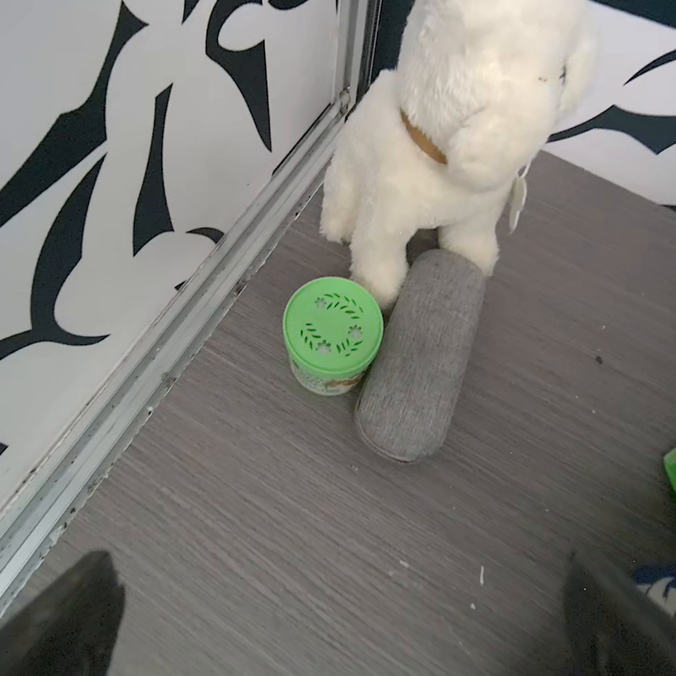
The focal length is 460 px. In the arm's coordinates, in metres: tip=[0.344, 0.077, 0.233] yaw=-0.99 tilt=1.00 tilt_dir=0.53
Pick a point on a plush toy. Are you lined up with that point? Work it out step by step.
Plush toy: at (453, 120)
Going straight down, the gripper lands at: (302, 596)
Offset right in the image ≈ 0.070 m
Offset up in the image ≈ 0.204 m
Image right, in the arm's axes = (cos(yaw), sin(yaw)) = (cos(-0.99), sin(-0.99)) = (0.549, -0.836)
Image up, in the arm's axes = (-sin(yaw), cos(yaw)) = (0.836, 0.549)
Move = offset right * image right + offset up * image up = 0.070 * (0.549, -0.836) + 0.204 * (0.836, 0.549) = (0.209, 0.053) m
New position = tip + move = (0.344, 0.077) + (0.209, 0.053) = (0.553, 0.130) m
Length of the move = sqrt(0.209^2 + 0.053^2) = 0.216 m
Lined up (within 0.02 m)? 0.216 >= 0.02, so no
